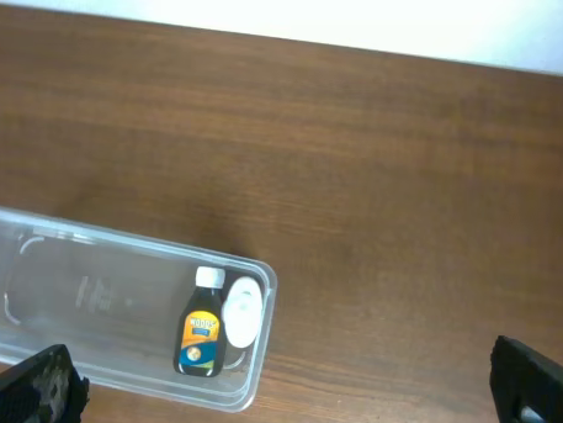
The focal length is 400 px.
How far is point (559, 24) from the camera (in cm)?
43.4
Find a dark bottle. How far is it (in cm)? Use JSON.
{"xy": [200, 352], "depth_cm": 41.4}
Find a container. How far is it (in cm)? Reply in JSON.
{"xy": [38, 281], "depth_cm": 46.4}
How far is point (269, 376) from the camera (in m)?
0.443
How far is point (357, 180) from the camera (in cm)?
48.5
